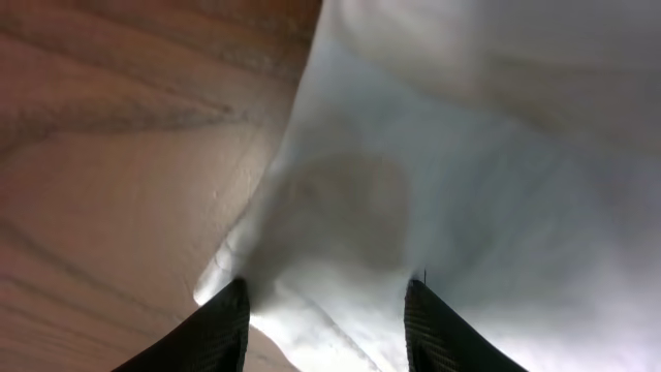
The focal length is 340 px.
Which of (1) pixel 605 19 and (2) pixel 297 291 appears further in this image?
(2) pixel 297 291

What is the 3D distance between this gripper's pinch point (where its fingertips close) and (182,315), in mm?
51

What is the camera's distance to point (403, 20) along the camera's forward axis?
0.071 metres

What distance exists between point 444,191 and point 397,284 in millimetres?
30

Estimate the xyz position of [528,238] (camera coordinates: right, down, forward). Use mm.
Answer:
(52, 14, 86)

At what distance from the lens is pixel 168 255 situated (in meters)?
0.102

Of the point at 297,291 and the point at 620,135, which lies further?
the point at 297,291

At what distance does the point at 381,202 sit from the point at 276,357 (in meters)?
0.066

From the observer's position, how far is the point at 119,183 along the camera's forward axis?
0.096 m

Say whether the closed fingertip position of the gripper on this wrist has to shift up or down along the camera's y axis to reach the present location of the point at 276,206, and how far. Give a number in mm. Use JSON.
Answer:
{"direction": "up", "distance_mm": 29}

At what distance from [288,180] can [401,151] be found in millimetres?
30

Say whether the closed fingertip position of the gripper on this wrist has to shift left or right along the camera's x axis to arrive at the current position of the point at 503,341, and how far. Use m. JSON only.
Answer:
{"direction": "right", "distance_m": 0.052}

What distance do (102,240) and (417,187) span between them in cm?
9.6

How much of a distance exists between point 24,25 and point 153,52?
0.034 meters

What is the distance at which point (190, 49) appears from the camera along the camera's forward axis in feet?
0.265

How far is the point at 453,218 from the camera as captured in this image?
86mm

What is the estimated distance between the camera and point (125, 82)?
0.280 ft

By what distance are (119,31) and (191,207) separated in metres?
0.048

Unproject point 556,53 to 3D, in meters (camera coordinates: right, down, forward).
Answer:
(0.048, -0.028, 0.070)

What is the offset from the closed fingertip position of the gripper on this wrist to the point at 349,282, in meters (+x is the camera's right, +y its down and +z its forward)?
(0.007, -0.007, 0.002)

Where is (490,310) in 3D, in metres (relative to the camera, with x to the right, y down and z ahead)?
(0.046, 0.036, 0.094)

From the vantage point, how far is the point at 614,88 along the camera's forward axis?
0.231ft

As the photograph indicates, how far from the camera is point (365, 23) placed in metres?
0.073

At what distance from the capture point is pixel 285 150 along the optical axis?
0.280 ft
